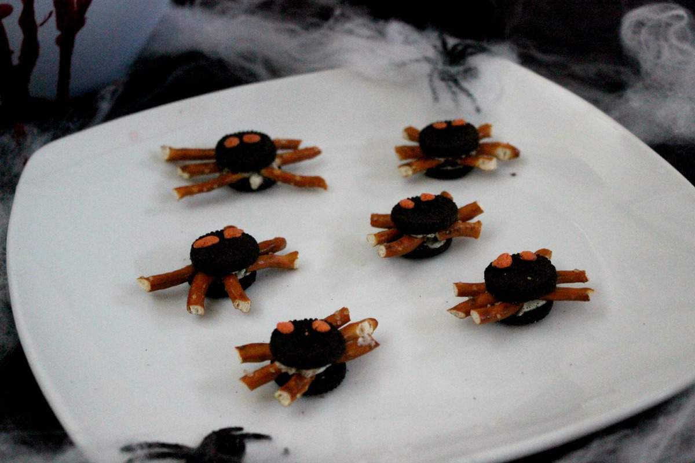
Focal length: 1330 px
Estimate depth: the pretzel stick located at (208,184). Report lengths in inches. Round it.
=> Approx. 37 in
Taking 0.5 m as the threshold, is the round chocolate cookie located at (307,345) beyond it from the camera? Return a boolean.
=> True
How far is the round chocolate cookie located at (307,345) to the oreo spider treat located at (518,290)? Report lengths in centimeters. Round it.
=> Approx. 13 cm
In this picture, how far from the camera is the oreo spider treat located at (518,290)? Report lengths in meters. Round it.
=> Approx. 0.79 m
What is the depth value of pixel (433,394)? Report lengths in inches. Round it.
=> Approx. 30 in
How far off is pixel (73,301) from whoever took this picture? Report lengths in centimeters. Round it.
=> Approx. 84 cm
